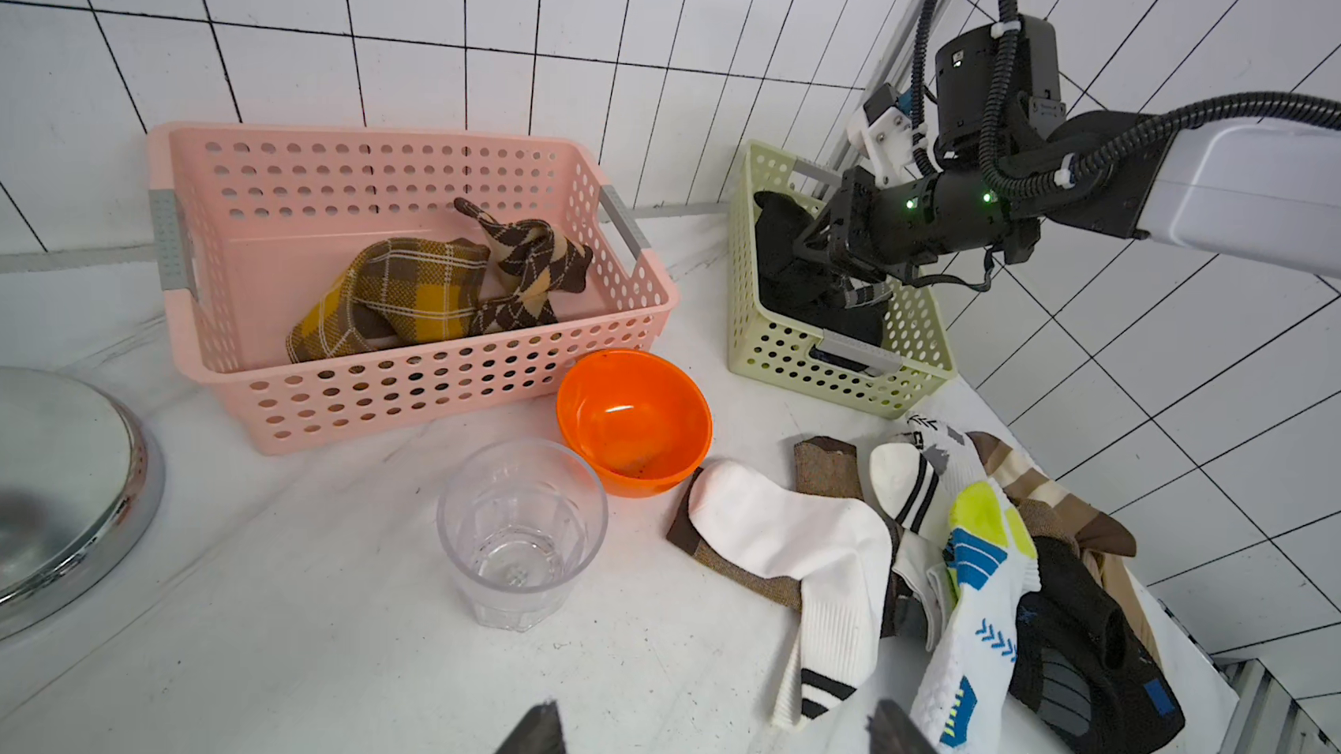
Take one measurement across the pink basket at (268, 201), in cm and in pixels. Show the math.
Actual size ≈ 22.3 cm
Opposite edges: (398, 131), (437, 417)
Size in pixels = √((437 - 398)² + (417 - 131)²) = 289 px
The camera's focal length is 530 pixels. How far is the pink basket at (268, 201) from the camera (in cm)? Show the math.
Distance = focal length · actual size / size in pixels = 530 · 22.3 / 289 = 40.9 cm
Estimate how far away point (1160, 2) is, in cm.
48.3
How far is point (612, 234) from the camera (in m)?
0.541
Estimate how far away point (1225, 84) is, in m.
0.461
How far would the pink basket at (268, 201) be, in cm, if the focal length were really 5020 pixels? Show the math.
Distance = focal length · actual size / size in pixels = 5020 · 22.3 / 289 = 387.4 cm
